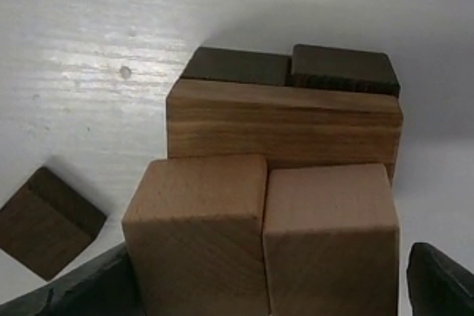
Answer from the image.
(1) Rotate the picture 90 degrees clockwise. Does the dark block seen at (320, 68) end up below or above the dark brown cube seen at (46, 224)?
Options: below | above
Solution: below
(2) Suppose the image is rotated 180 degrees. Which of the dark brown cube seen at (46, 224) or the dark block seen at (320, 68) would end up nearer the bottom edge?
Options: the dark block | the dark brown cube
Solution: the dark block
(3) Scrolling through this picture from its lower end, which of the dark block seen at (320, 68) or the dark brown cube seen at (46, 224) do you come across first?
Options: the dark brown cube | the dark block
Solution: the dark brown cube
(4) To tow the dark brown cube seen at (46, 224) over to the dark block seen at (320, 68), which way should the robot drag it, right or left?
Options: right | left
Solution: right
